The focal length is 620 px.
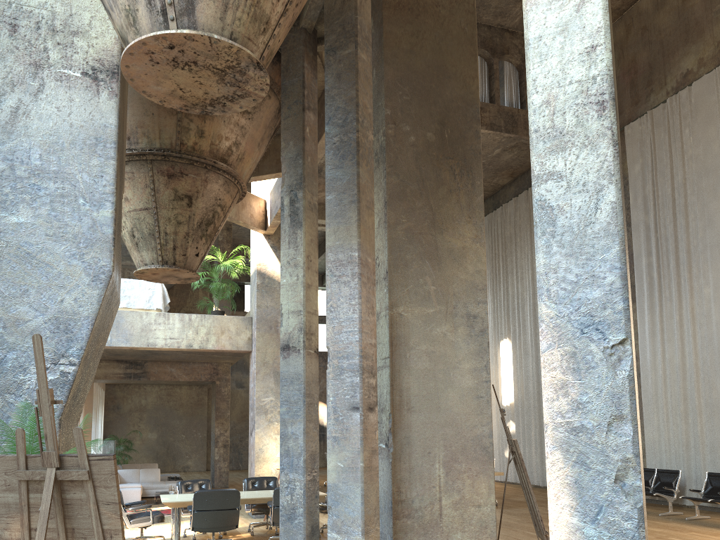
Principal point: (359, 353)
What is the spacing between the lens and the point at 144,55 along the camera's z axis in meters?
3.34

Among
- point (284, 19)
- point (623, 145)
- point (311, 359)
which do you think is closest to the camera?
point (284, 19)

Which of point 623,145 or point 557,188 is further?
point 623,145

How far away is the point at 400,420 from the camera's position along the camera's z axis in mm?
5790

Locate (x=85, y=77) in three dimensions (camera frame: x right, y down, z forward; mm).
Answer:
(-2233, -2243, 5024)

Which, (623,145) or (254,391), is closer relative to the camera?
(254,391)

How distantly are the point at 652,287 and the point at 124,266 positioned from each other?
1318 centimetres

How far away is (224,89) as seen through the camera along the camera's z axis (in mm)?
3676

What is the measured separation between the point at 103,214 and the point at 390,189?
2655 mm

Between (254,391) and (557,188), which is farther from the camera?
(254,391)

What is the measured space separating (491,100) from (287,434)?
11.8m

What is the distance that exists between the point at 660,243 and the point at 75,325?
12.4 meters

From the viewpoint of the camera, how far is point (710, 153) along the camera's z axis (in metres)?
12.3

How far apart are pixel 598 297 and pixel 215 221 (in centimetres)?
642

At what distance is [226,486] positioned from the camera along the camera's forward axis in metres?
18.9

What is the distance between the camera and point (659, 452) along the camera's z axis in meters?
13.3

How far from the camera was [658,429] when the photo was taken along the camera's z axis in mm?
13326

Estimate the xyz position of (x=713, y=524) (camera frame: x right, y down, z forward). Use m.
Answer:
(6.01, 2.90, 10.51)

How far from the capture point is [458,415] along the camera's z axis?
599cm

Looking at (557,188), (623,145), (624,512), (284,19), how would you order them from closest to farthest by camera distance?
1. (624,512)
2. (557,188)
3. (284,19)
4. (623,145)

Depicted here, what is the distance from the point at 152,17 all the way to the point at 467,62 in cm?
422

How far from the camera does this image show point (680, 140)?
509 inches

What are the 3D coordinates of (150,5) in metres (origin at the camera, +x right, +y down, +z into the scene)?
(-1.09, -1.80, 3.20)
